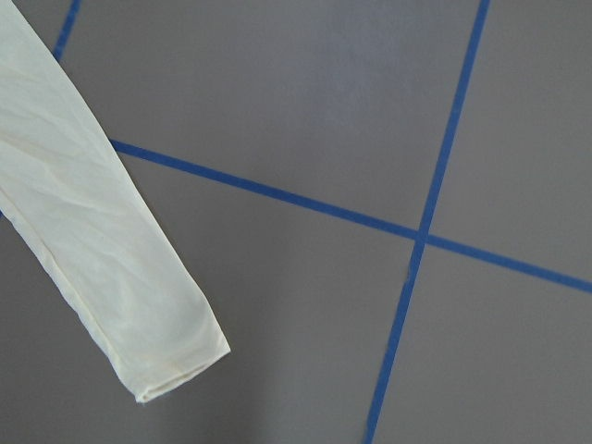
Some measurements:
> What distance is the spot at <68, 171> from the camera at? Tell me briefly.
The depth of the spot at <68, 171> is 16.4 inches.
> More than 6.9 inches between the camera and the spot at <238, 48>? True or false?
True.
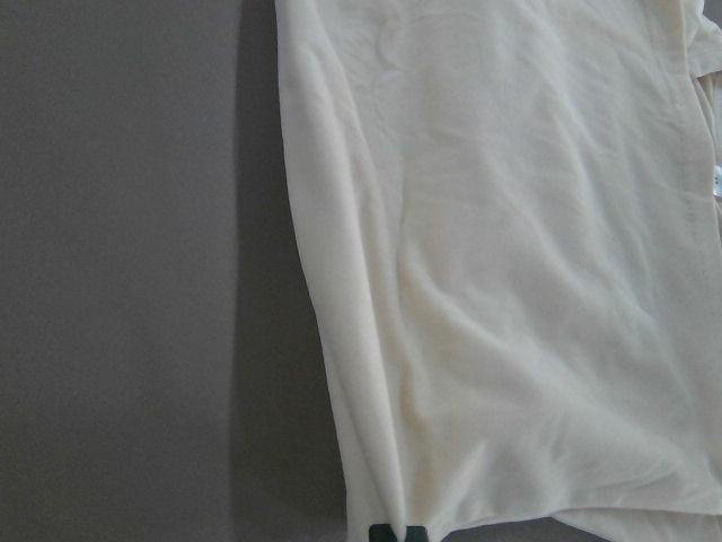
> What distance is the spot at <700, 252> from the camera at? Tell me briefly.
The depth of the spot at <700, 252> is 11.5 inches.
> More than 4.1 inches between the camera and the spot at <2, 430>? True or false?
True.
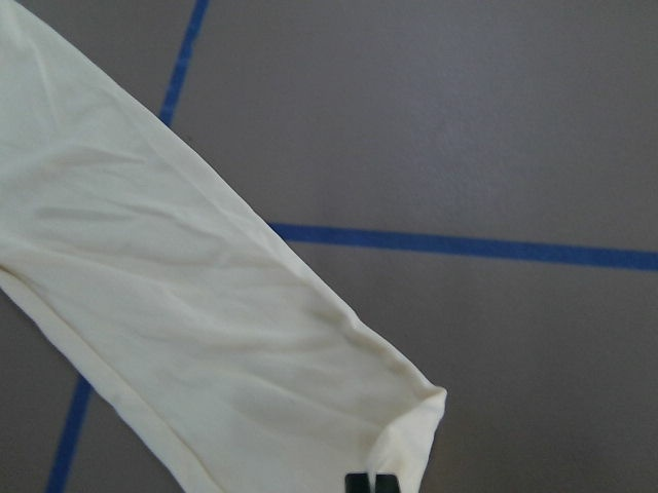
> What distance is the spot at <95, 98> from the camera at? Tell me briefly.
The depth of the spot at <95, 98> is 12.6 inches.
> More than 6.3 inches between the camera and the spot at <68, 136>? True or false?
True.
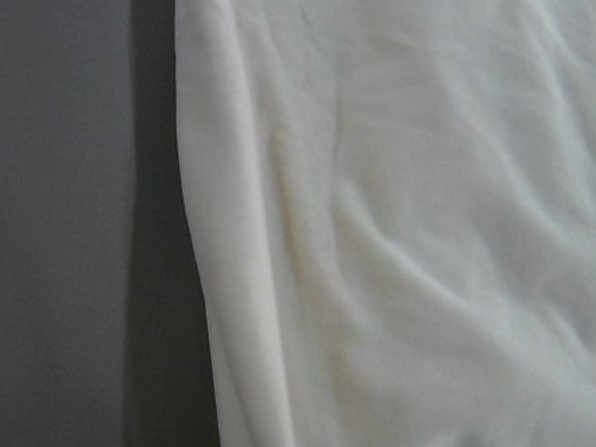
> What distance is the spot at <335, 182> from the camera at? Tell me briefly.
The depth of the spot at <335, 182> is 8.2 inches.
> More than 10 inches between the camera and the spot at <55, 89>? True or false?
False.
